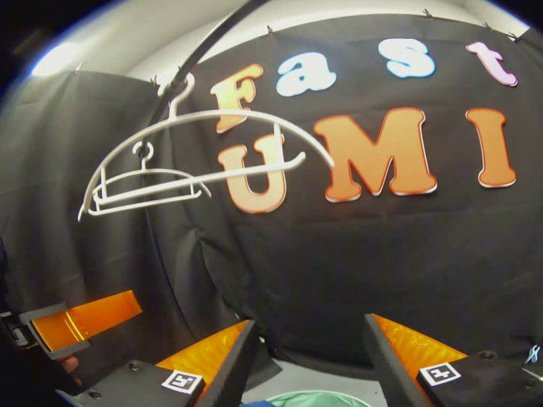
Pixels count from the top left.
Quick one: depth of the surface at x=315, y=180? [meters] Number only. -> 0.766
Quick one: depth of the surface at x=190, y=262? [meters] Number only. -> 0.992
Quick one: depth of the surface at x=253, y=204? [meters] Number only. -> 0.924
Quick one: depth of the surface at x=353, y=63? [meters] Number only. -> 0.639
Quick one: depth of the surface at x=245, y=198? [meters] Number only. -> 0.942
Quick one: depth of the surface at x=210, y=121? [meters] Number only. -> 0.981
